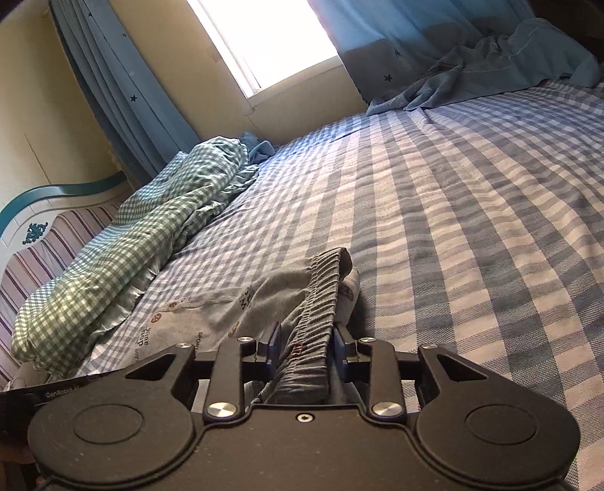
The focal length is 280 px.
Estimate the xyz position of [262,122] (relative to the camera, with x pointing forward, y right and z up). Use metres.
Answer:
(1.200, -0.201, 0.642)

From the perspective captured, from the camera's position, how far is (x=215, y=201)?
29.59 inches

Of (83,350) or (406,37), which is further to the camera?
(406,37)

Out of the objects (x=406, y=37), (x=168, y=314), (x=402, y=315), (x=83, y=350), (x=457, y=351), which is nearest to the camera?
(x=457, y=351)

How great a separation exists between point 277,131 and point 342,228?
40.62 inches

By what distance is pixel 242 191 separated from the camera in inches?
33.06

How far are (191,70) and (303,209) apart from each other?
1.161 meters

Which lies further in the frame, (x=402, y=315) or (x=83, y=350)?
(x=83, y=350)

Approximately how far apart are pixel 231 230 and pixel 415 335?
1.578 ft

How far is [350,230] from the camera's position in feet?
1.142

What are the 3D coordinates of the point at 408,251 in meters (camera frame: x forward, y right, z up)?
(0.264, 0.100, 0.009)

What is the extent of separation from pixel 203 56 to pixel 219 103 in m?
0.264

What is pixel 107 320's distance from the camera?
490 millimetres

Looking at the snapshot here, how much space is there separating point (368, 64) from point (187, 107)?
89.5 cm

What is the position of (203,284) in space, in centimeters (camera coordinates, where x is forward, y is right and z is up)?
(44.4, -16.8, -3.9)

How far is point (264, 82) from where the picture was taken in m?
1.140

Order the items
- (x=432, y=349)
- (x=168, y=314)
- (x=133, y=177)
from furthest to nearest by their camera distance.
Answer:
(x=133, y=177), (x=168, y=314), (x=432, y=349)

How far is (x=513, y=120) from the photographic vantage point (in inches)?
15.35

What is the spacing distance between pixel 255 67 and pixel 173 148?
556 millimetres

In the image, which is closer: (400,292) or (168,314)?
(400,292)

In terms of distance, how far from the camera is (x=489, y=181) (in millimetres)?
289

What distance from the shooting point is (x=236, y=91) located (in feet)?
3.679

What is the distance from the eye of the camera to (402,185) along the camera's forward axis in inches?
15.02
